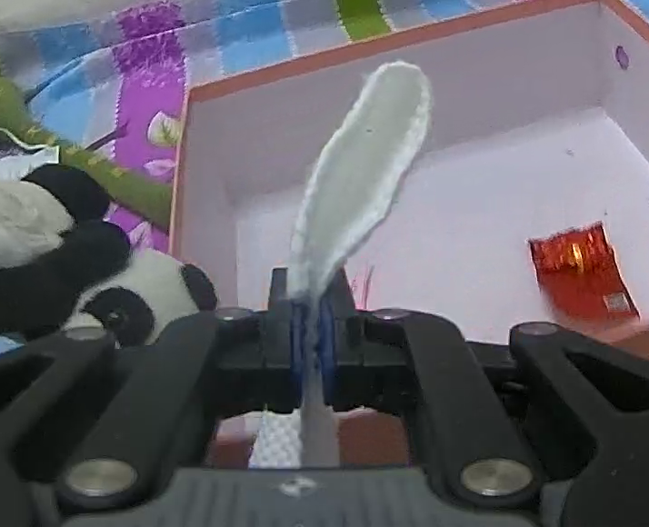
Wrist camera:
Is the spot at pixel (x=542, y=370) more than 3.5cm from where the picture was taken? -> Yep.
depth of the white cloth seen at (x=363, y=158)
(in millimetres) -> The depth is 138mm.
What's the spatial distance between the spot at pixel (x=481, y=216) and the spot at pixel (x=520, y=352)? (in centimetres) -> Just about 43cm.
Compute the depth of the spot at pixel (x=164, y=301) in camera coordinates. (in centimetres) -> I'd estimate 20cm.
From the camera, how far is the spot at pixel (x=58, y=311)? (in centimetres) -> Estimated at 19cm.
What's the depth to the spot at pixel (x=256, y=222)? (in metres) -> Roughly 0.55m.
